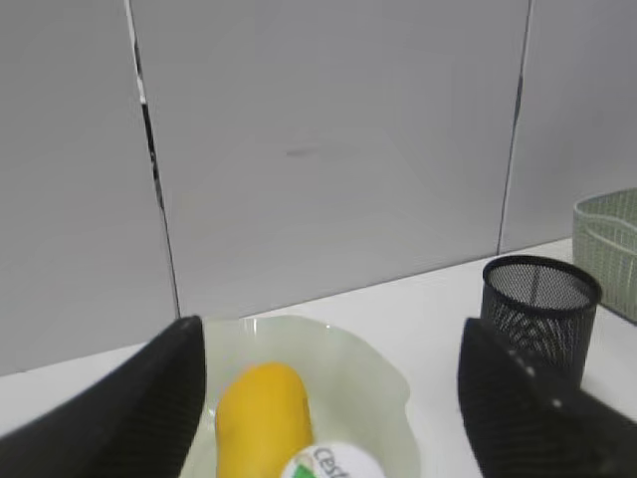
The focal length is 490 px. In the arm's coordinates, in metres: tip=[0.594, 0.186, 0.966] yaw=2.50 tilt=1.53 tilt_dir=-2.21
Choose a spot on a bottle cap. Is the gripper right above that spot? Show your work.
Bottle cap: at (333, 464)
Spot straight below the gripper: (325, 472)
Gap right in the picture ≈ 0.002 m
Gap up in the picture ≈ 0.003 m
Picture right, in the arm's axes = (cos(yaw), sin(yaw)) = (cos(2.50), sin(2.50)) = (-0.801, 0.598)
Picture up, in the arm's axes = (-sin(yaw), cos(yaw)) = (-0.598, -0.801)
Move = gap right × picture right + gap up × picture up = 0.002 × (-0.801, 0.598) + 0.003 × (-0.598, -0.801) = (-0.003, -0.001) m
New position = tip + move = (0.594, 0.186) + (-0.003, -0.001) = (0.591, 0.185) m
Length of the move = √((-0.003)² + (-0.001)²) = 0.003 m
Lined up (within 0.02 m)? 0.003 < 0.02, so yes
